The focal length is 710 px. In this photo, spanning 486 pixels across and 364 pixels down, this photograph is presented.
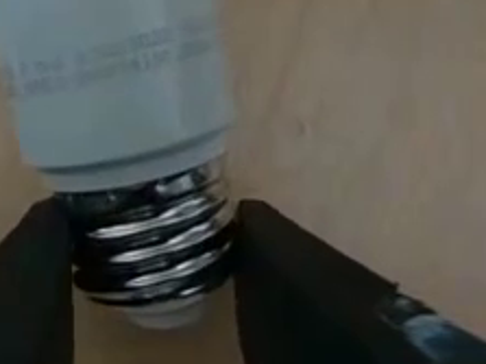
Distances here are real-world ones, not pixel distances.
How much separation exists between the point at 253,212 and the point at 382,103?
3.7cm

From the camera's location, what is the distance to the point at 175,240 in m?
0.099

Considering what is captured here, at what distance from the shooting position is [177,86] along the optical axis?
0.097 meters

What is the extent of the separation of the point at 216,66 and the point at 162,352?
0.048 metres

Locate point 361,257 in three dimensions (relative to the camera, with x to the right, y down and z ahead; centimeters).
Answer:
(1.8, 1.2, 12.4)

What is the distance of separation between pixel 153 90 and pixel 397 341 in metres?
0.045

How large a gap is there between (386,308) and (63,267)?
0.036 metres

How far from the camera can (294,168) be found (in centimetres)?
12.4

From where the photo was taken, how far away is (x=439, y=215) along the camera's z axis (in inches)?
4.97

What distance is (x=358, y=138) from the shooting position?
12.6cm

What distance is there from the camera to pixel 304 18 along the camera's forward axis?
0.418 feet

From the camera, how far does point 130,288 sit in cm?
9.9

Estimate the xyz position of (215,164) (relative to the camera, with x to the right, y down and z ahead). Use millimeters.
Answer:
(-4, -3, 102)

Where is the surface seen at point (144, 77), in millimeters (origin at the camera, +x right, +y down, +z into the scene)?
(-13, -14, 95)

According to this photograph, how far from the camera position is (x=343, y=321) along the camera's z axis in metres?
0.074

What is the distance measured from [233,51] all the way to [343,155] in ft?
0.084

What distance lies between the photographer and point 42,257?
81 millimetres

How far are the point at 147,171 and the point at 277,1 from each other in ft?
0.154
